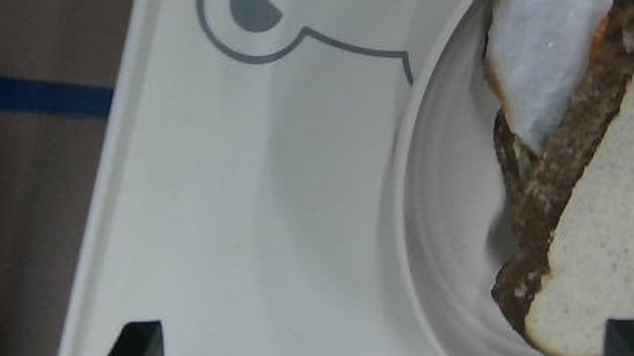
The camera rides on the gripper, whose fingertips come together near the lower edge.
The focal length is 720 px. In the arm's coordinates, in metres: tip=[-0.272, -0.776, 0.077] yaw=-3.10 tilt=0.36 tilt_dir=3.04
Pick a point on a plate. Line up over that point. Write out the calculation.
Plate: at (452, 221)
Going straight down, the gripper lands at: (273, 219)
Offset right in the image ~ 0.066 m
Offset up in the image ~ -0.009 m
Image right, in the arm's axes = (cos(yaw), sin(yaw)) = (cos(-3.10), sin(-3.10)) = (-0.999, -0.042)
Image up, in the arm's axes = (-sin(yaw), cos(yaw)) = (0.042, -0.999)
Move = offset right * image right + offset up * image up = 0.066 * (-0.999, -0.042) + (-0.009) * (0.042, -0.999) = (-0.066, 0.006) m
New position = tip + move = (-0.272, -0.776) + (-0.066, 0.006) = (-0.338, -0.770) m
Distance to move = sqrt((-0.066)**2 + 0.006**2) = 0.066 m
Lined up before the move (within 0.02 m)? 0.066 >= 0.02, so no
